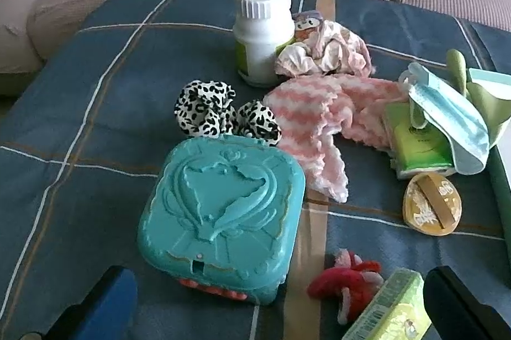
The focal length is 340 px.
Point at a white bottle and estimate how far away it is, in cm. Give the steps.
Position in the image: (261, 35)
Edge pixels: (233, 33), (294, 33)
Size in pixels = 294 - 233 = 61 px
Actual size ≈ 5.6 cm
Distance = focal length · actual size / size in pixels = 340 · 5.6 / 61 = 31.2 cm
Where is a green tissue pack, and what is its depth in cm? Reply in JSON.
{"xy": [384, 330], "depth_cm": 16.8}
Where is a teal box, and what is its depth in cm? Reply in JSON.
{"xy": [221, 217], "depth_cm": 16.6}
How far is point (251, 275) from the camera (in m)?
0.15
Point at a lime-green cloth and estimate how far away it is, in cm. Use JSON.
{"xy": [490, 109], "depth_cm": 27.6}
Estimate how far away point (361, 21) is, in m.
0.40
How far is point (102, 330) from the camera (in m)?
0.08
